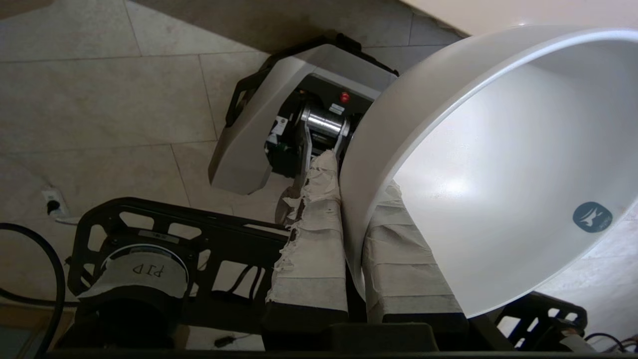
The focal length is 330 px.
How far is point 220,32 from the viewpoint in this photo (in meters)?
1.04

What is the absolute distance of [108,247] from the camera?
339mm

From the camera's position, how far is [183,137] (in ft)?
4.07

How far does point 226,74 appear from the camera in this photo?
111.8 centimetres

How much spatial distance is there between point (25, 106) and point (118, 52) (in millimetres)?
410

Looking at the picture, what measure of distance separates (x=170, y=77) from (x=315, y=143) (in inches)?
21.64

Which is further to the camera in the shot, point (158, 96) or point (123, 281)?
point (158, 96)

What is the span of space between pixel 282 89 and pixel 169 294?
2.314 ft

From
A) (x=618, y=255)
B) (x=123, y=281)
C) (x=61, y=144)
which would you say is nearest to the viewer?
(x=123, y=281)

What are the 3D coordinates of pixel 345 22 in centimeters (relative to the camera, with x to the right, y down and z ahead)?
(8.3, -51.6, 105.9)

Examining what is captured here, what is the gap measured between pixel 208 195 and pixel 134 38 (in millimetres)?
652

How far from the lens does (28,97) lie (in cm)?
110.3

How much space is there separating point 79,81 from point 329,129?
0.86m

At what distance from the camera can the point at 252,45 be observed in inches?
42.18

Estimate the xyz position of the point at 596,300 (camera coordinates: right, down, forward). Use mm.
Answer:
(1764, 769, 2056)

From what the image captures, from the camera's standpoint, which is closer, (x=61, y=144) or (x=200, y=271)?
(x=200, y=271)

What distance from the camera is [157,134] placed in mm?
1224

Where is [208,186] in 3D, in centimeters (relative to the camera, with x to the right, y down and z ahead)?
(-47.6, 2.4, 138.4)

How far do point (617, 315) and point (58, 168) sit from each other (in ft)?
10.87

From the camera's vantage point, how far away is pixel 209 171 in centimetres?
111.3

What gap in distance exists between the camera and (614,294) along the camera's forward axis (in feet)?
6.68

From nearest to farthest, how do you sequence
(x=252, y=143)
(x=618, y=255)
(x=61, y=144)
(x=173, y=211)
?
(x=173, y=211)
(x=252, y=143)
(x=61, y=144)
(x=618, y=255)
